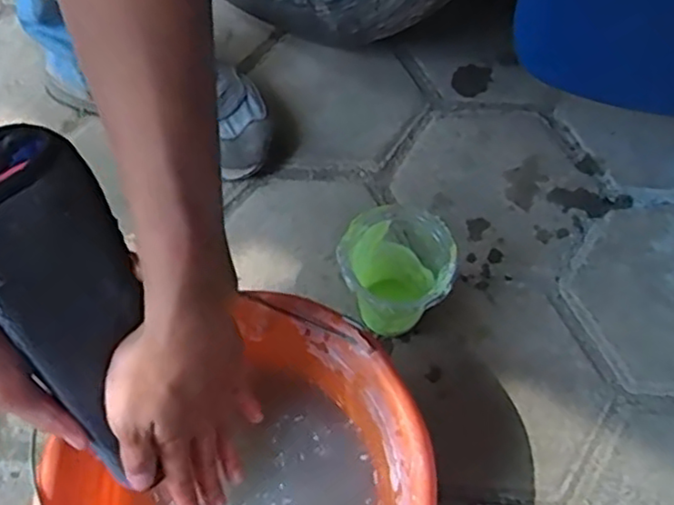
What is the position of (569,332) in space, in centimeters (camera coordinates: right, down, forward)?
(21.2, 7.3, 61.4)

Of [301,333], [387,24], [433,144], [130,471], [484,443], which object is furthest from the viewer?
[433,144]

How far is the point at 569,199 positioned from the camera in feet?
2.212

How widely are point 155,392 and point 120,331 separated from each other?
4.4cm

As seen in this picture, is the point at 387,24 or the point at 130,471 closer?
the point at 130,471

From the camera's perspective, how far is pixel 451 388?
60.0cm

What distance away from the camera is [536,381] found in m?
0.595

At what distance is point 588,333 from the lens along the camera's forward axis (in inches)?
24.09

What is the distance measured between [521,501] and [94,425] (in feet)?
1.156

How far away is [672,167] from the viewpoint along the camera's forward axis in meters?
0.684

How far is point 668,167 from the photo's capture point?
0.684 m

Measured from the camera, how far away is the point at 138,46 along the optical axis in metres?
0.281

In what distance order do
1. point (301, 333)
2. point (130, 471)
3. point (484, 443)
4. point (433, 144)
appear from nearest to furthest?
point (130, 471)
point (301, 333)
point (484, 443)
point (433, 144)

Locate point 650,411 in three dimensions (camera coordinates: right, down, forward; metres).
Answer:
(0.270, 0.137, 0.580)

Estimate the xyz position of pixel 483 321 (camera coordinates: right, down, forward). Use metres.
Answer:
(0.135, 0.064, 0.621)

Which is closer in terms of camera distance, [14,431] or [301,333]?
[301,333]

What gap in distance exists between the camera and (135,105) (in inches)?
11.57

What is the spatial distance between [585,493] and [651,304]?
0.616 ft

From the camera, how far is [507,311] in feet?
2.053

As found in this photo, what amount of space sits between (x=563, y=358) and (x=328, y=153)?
0.312m

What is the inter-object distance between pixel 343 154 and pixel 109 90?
43.4 cm

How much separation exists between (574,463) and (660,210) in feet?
0.877

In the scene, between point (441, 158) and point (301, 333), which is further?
point (441, 158)
